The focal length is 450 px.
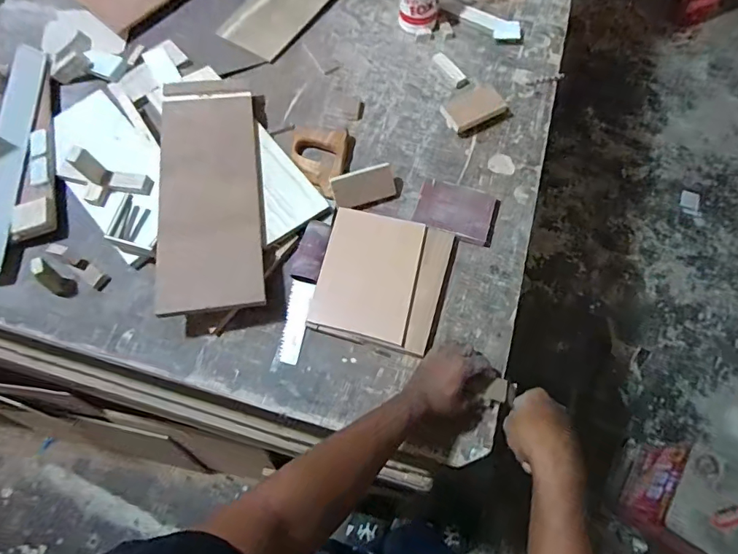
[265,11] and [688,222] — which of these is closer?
[265,11]

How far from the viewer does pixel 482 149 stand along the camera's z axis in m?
0.820

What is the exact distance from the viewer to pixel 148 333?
724 mm

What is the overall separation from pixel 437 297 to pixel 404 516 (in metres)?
0.903

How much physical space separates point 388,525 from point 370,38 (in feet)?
4.158

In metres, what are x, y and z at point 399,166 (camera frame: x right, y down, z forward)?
(0.056, -0.199, 0.812)

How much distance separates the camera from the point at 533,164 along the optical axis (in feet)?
2.625

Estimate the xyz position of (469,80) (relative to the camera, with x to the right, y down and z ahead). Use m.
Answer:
(0.192, -0.376, 0.864)

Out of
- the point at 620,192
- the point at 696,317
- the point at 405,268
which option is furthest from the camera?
the point at 620,192

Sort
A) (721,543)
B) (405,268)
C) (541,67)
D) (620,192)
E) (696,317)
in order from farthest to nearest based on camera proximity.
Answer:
(620,192)
(696,317)
(721,543)
(541,67)
(405,268)

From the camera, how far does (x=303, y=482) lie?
0.406m

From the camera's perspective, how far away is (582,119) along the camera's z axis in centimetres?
182.7

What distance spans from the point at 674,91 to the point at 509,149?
151.8cm

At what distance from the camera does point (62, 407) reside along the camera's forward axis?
3.532 feet

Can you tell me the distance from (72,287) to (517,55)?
0.918 m

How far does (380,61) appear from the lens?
0.906 metres

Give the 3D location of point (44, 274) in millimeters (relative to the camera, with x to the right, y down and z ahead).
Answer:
(-518, -4, 720)

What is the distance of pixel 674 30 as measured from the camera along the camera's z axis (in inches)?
75.71

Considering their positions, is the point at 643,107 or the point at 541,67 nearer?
the point at 541,67

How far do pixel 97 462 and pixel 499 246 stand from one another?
1421mm

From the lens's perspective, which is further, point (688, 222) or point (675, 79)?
point (675, 79)

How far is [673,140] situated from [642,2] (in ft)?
2.316

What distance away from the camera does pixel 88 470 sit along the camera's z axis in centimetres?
141.8
